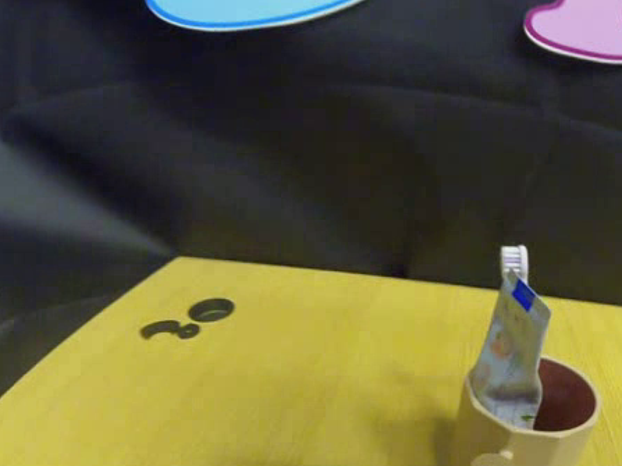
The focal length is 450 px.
Question: Guess how far the spot at (440,57) is from the lens.
Answer: Roughly 38.1 centimetres.

Question: Is the yellow wooden table near (237,431) farther from the camera than the toothpaste tube near (511,359)? Reply YES or NO.
Answer: YES.

Question: Give me the range from the camera to the spot at (388,92).
Answer: Roughly 41.6 centimetres.

Question: In this picture, how far from the camera is the spot at (148,399)?
Answer: Roughly 33.8 centimetres.

Question: Could you check if the spot at (162,338) is closer to the camera than 20 centimetres? Reply YES or NO.
Answer: NO.

Question: The spot at (238,67) is how far from the camera?
Answer: Roughly 44.6 centimetres.

